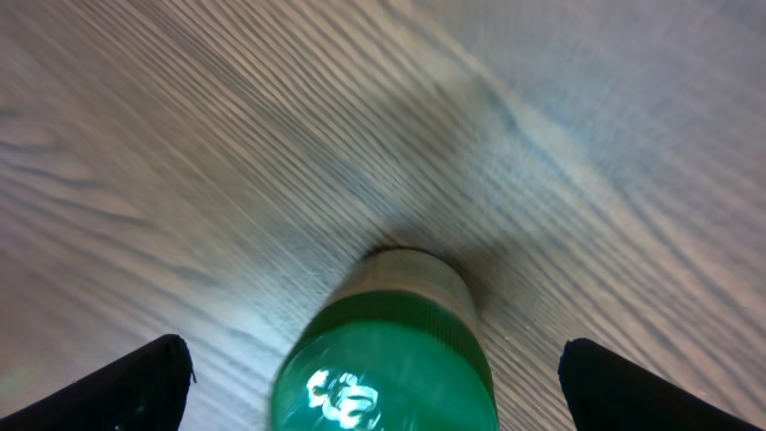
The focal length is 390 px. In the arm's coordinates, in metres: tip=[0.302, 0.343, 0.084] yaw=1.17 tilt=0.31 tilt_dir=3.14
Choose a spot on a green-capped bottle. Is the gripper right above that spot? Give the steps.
Green-capped bottle: at (384, 370)
Going straight down, the gripper lands at: (382, 343)
Gap right in the image ≈ 0.001 m
Gap up in the image ≈ -0.006 m
Image right, in the arm's axes = (cos(yaw), sin(yaw)) = (cos(1.17), sin(1.17)) = (0.390, 0.921)
Image up, in the arm's axes = (-sin(yaw), cos(yaw)) = (-0.921, 0.390)
Move = gap right * image right + gap up * image up = 0.001 * (0.390, 0.921) + (-0.006) * (-0.921, 0.390) = (0.006, -0.001) m
Goal = tip + move = (0.302, 0.343) + (0.006, -0.001) = (0.308, 0.342) m
Distance to move = sqrt(0.006^2 + (-0.001)^2) = 0.006 m
Lined up (within 0.02 m)? 0.006 < 0.02, so yes
